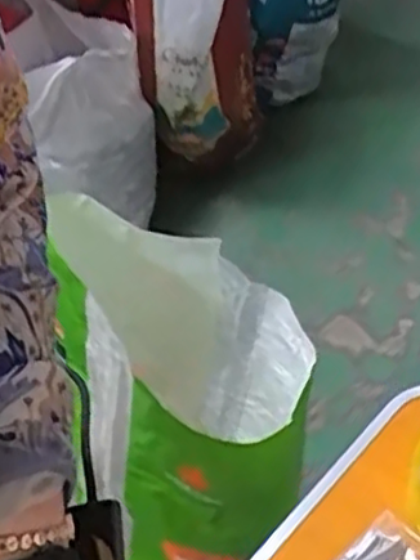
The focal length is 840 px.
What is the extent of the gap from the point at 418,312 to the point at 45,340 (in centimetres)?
131.4

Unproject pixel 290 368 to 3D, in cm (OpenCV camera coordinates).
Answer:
(8.3, 9.1, 85.9)

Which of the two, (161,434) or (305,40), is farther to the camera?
(305,40)

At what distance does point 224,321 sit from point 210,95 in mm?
751

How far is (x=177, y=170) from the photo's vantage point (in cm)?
185.6

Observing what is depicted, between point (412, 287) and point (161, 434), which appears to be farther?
point (412, 287)

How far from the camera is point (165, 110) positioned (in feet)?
5.335

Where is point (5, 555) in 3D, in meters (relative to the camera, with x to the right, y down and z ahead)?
(-0.082, 0.110, 0.345)

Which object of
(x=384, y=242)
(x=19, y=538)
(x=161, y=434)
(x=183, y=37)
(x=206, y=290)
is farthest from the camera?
(x=384, y=242)

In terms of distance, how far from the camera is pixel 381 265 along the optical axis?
1.632 m

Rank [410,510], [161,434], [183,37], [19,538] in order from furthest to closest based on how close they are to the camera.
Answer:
1. [183,37]
2. [161,434]
3. [410,510]
4. [19,538]

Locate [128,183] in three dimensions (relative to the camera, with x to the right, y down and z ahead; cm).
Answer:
(-16.4, -19.5, 169.8)

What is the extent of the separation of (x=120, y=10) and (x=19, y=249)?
4.751 ft

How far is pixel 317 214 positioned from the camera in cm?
172.1

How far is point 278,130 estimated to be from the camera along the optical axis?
1913 mm

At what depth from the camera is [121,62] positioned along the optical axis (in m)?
1.510

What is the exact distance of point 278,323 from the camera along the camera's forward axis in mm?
839

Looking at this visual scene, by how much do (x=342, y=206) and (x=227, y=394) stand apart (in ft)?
2.564

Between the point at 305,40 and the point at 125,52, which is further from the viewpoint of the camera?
the point at 305,40

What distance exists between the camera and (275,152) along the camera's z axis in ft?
6.181

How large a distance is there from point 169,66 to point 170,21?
9.5 centimetres

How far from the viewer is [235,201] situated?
1775mm

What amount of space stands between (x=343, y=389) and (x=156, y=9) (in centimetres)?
74.8
